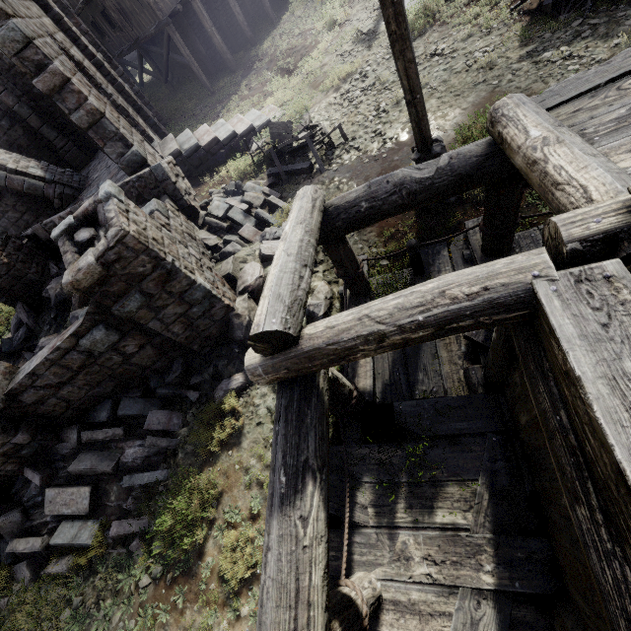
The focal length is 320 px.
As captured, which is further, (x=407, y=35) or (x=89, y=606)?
(x=89, y=606)

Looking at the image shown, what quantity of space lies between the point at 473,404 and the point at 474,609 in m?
2.17

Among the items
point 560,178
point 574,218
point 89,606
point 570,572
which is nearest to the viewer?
point 574,218

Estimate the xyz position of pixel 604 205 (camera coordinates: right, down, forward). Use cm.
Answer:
(156, -59, 170)

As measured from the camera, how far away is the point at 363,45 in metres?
12.8

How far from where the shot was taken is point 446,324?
6.68 ft

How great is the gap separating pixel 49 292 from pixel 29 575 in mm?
6089

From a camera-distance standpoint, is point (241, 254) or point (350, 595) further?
point (241, 254)

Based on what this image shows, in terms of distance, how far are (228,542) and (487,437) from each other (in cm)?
410

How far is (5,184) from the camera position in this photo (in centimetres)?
1441

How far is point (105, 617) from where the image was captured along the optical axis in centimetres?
495

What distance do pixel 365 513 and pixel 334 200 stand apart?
422cm

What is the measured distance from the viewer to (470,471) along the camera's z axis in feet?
12.9

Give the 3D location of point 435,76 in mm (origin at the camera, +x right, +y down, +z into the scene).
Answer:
(3533, -7051, 9305)

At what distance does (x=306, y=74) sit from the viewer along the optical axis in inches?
568

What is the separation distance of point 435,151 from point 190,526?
787 cm

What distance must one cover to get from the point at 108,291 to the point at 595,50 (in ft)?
36.2

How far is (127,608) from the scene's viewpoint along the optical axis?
4.89 m

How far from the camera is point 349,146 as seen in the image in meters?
9.58

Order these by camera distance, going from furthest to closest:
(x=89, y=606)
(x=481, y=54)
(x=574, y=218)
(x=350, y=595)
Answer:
(x=481, y=54) > (x=89, y=606) > (x=350, y=595) > (x=574, y=218)

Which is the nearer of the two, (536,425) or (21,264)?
(536,425)

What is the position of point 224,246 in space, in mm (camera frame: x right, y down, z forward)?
(-2611, -1961, 9031)

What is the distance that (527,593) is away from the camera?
3176 mm
